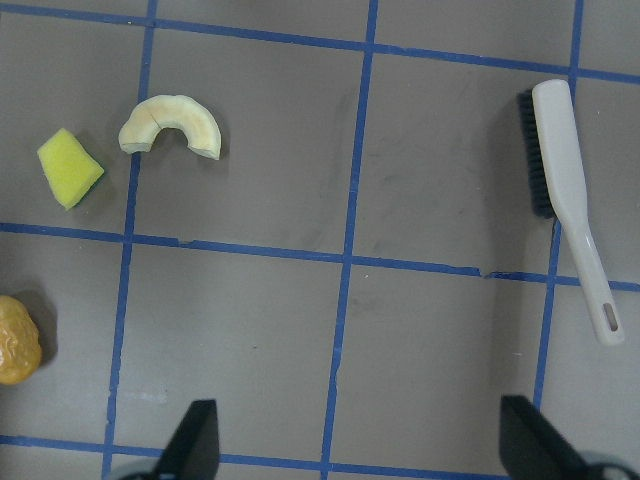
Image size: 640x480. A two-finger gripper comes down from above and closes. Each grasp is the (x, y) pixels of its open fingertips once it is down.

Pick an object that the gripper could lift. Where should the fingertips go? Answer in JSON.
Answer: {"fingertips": [[44, 193], [104, 145]]}

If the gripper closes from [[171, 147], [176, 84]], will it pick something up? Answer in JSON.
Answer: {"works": true}

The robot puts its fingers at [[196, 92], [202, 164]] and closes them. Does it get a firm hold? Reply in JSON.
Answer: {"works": true}

